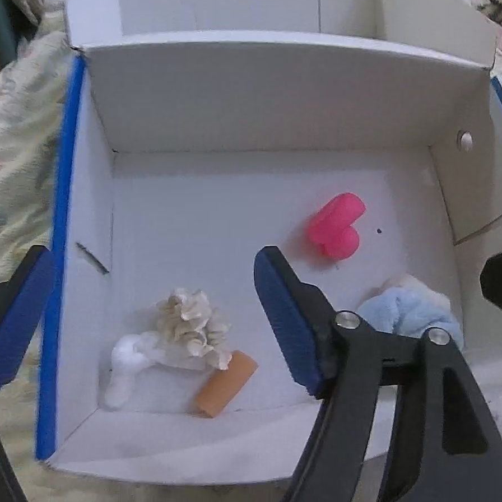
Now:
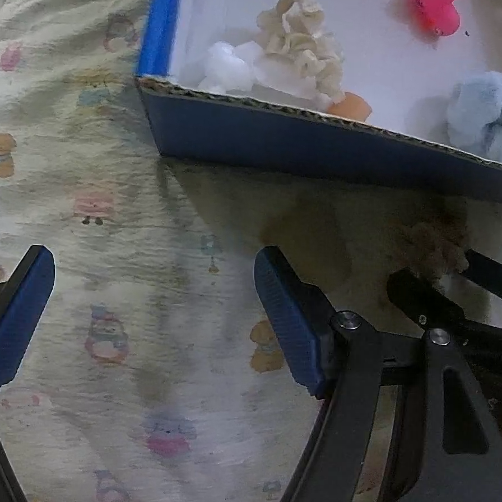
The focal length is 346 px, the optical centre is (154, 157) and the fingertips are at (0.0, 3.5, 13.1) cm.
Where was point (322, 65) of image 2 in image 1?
[206, 350]
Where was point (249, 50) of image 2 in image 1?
[149, 338]
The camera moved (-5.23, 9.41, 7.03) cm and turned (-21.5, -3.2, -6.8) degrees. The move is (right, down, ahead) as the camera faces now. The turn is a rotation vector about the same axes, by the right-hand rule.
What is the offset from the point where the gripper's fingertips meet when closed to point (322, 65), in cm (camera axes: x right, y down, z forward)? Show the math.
Match in image 1: (206, 350)
Lens distortion: too large to triangulate
Depth ~ 16.3 cm
Right of the camera ~ 8.9 cm
Down from the camera ~ -4.9 cm
Offset = (right, down, depth) - fingertips = (8.9, -4.9, 16.3) - (0.0, 3.5, 13.1) = (8.9, -8.4, 3.2) cm
Is that point where the fingertips would close? no
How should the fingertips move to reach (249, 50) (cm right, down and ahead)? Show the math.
Match in image 1: (149, 338)
Lens distortion: too large to triangulate
Depth ~ 17.0 cm
Right of the camera ~ 4.9 cm
Down from the camera ~ -5.6 cm
Offset = (right, down, depth) - fingertips = (4.9, -5.6, 17.0) - (0.0, 3.5, 13.1) = (4.9, -9.1, 3.9) cm
Is that point where the fingertips would close? no
